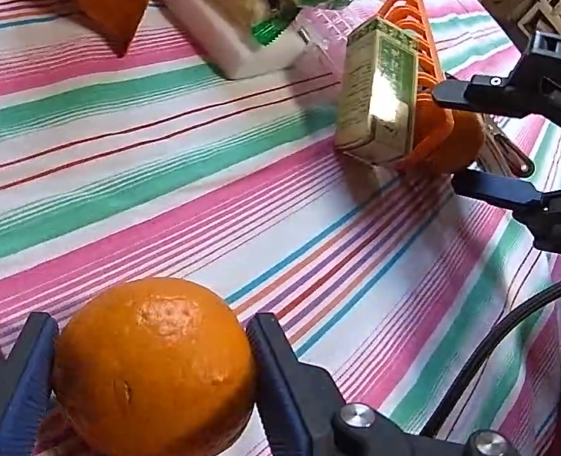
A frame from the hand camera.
From where this photo was taken, how far away is the spot at pixel <502, 356>? I need it in cm. No need to be exact. Digits only. 24
17 cm — is the spot at pixel <401, 197> closer than that to the camera? True or false? false
Depth reading at the spot at pixel <95, 129>? I need it in cm. No need to be exact. Digits only. 16
What's the camera depth reading for the spot at pixel <176, 15>? I need it in cm. No need to be exact. Digits only. 22
please estimate depth for the spot at pixel <233, 114>
I need it in cm. No need to be exact. Digits only. 21
How much distance separates the camera from the spot at pixel <48, 217>? I need it in cm. No need to be exact. Digits only. 14
